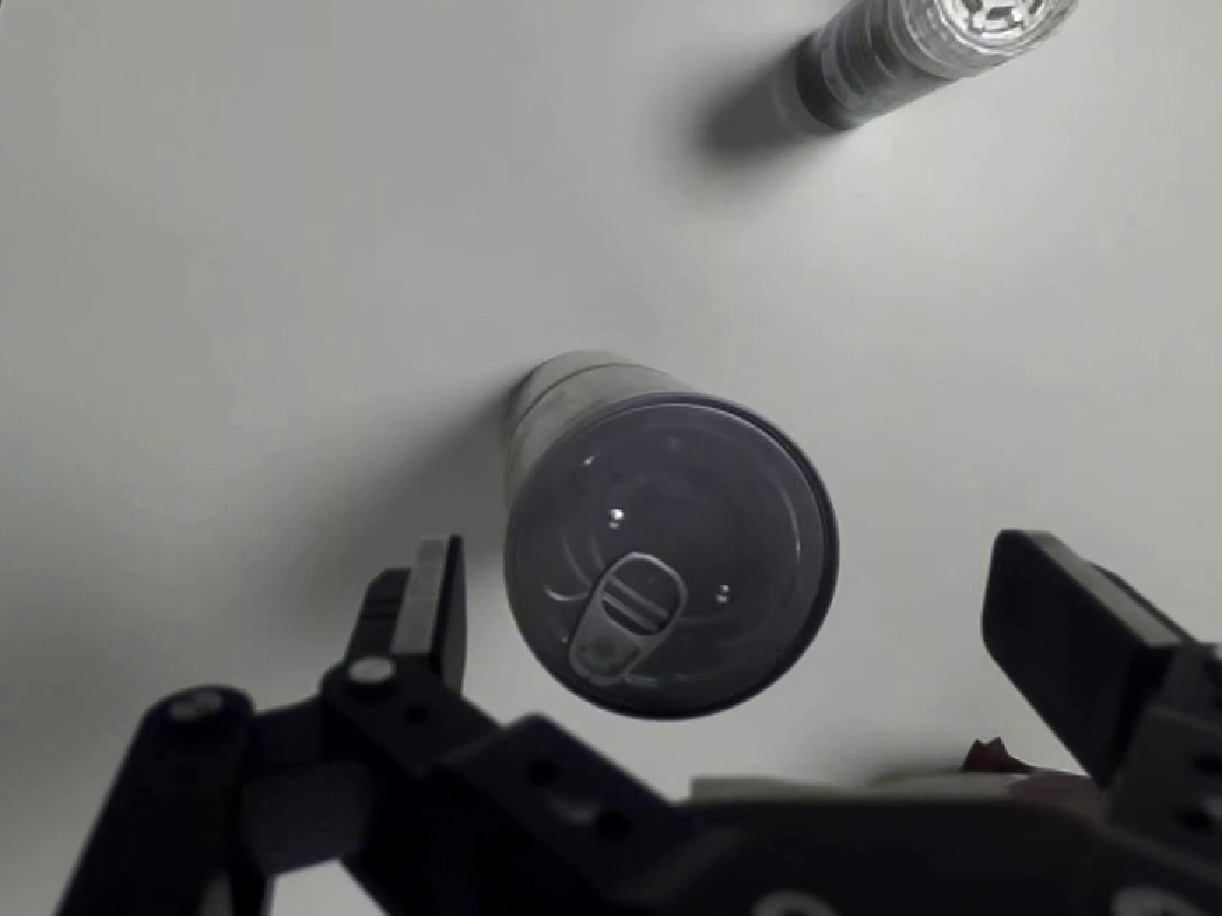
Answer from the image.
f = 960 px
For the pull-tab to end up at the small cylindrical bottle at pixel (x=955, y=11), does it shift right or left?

right

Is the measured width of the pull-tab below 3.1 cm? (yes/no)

Yes.

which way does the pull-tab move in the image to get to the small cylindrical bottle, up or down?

up

